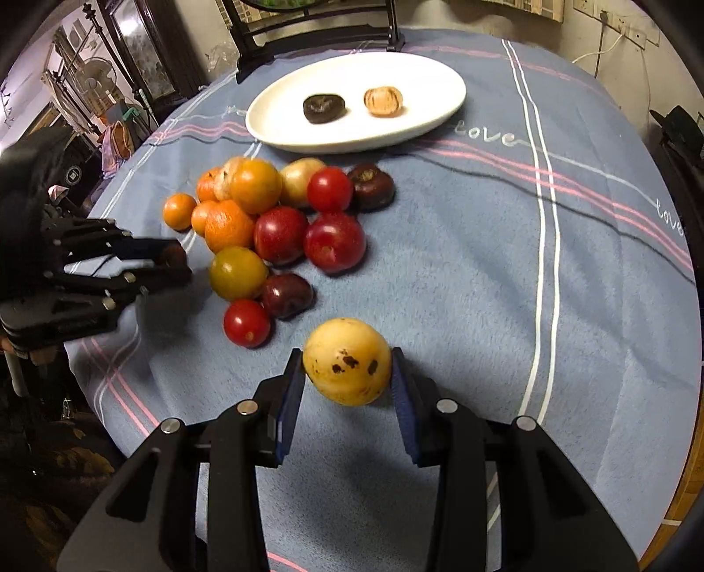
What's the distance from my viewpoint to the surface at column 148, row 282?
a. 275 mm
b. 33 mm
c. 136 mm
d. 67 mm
c
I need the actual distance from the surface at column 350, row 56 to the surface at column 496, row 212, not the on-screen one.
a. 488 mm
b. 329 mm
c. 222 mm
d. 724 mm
b
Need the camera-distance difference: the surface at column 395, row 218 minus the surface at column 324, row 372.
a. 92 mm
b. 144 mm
a
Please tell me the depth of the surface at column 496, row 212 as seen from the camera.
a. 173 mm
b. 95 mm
a
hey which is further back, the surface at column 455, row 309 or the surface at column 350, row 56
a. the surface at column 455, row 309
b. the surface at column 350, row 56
b
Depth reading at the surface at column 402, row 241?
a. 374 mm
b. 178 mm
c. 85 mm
b
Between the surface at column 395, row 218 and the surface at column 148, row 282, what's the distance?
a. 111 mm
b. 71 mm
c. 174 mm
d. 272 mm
c
